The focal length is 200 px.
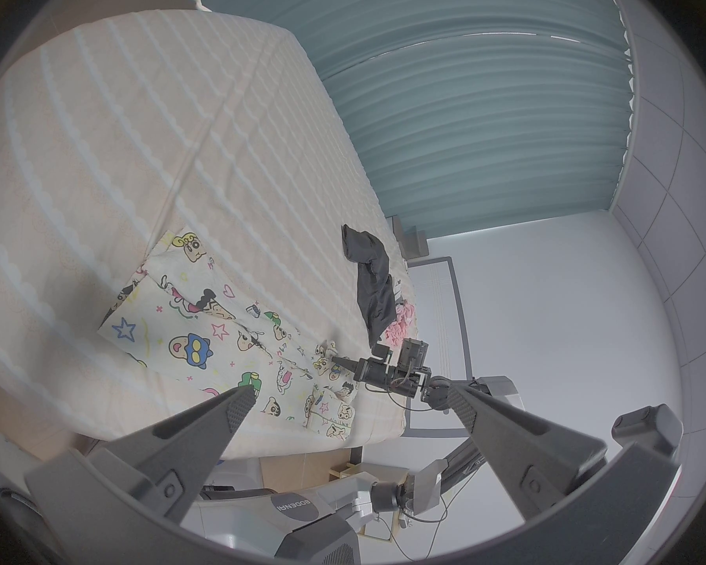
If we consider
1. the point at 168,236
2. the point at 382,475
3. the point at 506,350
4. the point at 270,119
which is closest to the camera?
the point at 168,236

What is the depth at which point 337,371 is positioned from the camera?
463mm

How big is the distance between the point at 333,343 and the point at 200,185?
1.590 ft

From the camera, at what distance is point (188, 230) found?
8.48 inches

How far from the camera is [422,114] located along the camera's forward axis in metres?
1.103

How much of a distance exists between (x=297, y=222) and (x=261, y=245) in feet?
0.501

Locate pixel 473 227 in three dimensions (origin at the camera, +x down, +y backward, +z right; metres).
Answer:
(-0.576, -1.890, 1.244)

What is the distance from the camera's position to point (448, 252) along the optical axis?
1.905 m

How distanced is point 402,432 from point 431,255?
158.0 centimetres

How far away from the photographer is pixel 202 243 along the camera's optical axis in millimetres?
265

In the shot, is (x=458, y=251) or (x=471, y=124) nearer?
(x=471, y=124)

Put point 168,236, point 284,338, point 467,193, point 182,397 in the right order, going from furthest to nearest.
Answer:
1. point 467,193
2. point 284,338
3. point 168,236
4. point 182,397

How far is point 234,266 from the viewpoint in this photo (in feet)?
1.034

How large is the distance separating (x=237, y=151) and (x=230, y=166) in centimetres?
4.5

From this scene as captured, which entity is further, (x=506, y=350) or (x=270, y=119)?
(x=506, y=350)

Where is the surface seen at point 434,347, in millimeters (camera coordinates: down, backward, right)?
(485, -1417, 613)

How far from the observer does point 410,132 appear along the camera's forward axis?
1230 mm

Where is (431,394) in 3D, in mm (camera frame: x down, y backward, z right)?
(237, -380, 168)

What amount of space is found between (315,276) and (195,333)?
355 millimetres

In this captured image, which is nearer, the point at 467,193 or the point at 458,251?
the point at 467,193

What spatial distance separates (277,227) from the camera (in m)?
0.428

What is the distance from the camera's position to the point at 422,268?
190.1cm

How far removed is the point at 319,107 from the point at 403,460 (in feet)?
6.922
